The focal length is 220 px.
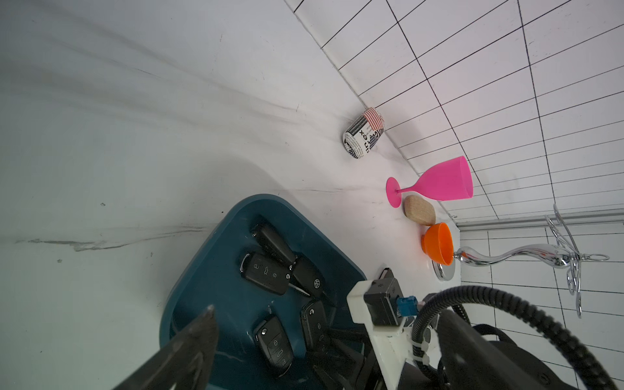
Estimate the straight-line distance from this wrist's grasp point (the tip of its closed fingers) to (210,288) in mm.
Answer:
190

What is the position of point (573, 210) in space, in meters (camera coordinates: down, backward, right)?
(0.043, -0.704, 0.806)

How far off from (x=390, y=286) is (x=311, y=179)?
21.6cm

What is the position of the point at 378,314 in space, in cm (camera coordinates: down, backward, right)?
(10.1, -19.9, 5.1)

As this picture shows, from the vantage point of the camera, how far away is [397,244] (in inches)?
21.61

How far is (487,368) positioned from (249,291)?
9.87 inches

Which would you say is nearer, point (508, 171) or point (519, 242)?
point (508, 171)

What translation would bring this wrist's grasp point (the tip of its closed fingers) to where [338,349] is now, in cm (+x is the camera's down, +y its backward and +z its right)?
(12.4, -17.0, 1.9)

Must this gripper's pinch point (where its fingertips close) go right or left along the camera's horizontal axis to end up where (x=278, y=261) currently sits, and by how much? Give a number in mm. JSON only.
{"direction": "left", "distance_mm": 57}

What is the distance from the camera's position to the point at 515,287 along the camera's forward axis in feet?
2.435

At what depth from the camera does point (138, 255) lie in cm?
20.0

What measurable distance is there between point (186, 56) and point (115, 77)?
0.079 metres

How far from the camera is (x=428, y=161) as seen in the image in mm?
675

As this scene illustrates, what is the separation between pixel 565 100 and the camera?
1.464 ft

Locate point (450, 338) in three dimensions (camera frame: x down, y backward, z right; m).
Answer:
(0.050, -0.082, 0.048)

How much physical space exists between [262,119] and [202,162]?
109 millimetres

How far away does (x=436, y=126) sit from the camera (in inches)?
22.47

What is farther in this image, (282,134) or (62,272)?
(282,134)

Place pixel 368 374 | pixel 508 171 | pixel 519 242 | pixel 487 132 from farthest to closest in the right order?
pixel 519 242, pixel 508 171, pixel 487 132, pixel 368 374

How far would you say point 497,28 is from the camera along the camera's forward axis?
382 millimetres

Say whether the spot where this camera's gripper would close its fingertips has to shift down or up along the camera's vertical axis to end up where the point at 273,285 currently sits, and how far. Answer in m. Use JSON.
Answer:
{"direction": "down", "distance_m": 0.053}

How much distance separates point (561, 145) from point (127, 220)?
0.836m

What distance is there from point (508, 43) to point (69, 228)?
64.7 cm

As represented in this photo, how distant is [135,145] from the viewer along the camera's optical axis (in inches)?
8.33

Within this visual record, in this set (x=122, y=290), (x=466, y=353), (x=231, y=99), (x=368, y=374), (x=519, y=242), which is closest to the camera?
(x=466, y=353)

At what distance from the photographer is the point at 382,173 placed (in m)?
0.549

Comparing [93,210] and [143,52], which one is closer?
[93,210]
